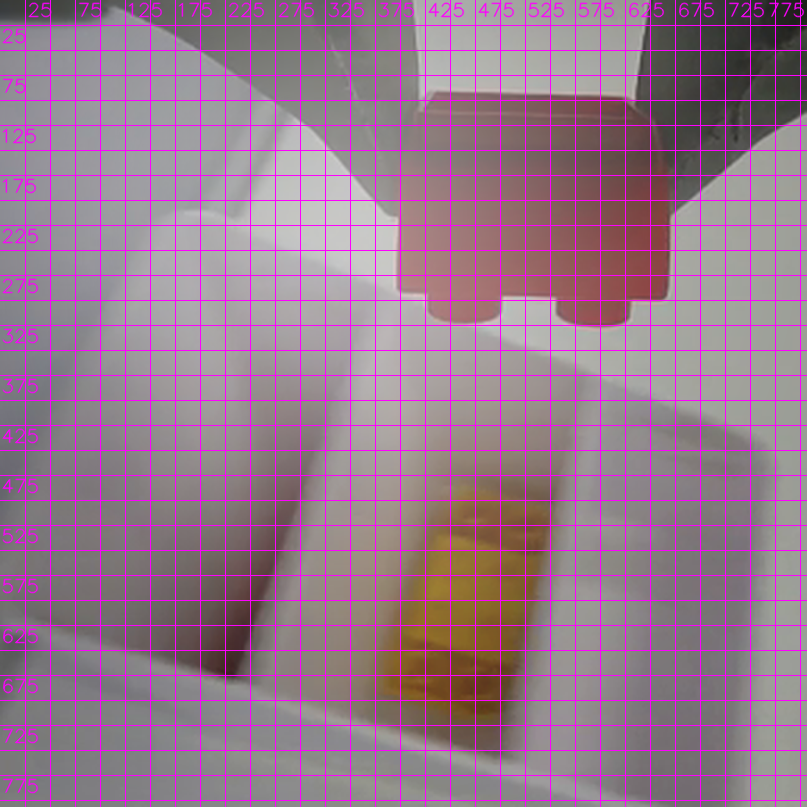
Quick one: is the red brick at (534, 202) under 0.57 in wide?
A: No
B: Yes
A
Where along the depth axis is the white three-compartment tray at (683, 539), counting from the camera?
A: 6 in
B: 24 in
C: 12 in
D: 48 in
C
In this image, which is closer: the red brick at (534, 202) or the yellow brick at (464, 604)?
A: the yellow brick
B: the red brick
B
